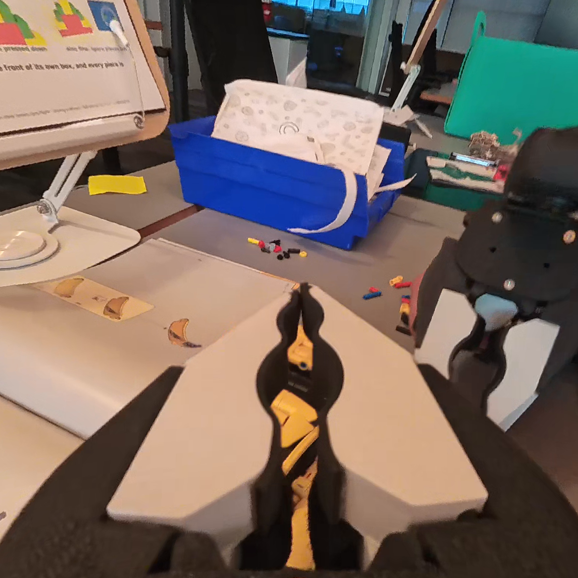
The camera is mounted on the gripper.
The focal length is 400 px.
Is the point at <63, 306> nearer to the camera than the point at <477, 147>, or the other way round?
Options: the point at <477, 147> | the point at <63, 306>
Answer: the point at <63, 306>
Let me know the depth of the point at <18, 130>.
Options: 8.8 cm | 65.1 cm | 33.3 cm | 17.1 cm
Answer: 33.3 cm
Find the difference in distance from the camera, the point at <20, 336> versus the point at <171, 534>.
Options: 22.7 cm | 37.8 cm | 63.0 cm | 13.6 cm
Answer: 22.7 cm
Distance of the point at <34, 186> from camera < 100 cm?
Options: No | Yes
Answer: No
